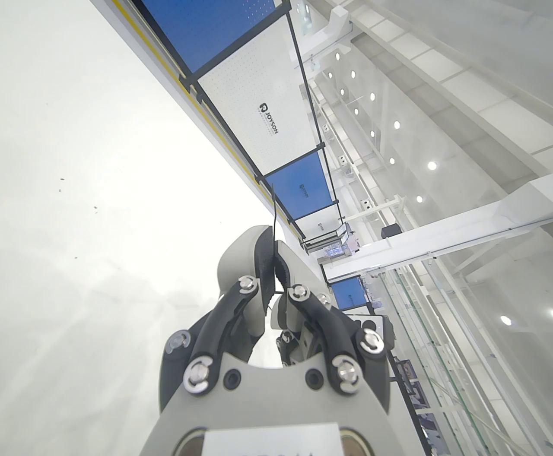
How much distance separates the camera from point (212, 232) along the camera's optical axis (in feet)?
1.10

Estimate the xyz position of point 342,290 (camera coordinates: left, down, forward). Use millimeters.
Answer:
(-1308, 949, 3672)

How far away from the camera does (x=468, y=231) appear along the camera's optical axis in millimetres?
2965

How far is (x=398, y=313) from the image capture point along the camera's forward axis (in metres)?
4.93

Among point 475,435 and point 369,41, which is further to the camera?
point 369,41

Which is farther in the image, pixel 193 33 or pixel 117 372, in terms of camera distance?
pixel 193 33

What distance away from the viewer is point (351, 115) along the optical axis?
633.5 cm

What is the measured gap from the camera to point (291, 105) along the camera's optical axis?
2.01 m

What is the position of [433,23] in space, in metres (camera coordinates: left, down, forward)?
(-2.998, -4.072, 3.436)

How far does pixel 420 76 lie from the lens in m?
3.77

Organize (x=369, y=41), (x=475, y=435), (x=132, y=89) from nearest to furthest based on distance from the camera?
(x=132, y=89) < (x=475, y=435) < (x=369, y=41)

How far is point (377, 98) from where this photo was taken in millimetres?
5208

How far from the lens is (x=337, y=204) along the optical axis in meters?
3.36

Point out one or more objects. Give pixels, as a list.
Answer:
- zip tie [274, 209]

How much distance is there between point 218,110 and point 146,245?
230.0 centimetres

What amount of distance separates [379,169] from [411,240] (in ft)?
11.35

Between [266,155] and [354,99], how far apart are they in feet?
18.06

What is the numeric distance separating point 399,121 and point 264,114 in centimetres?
454.7
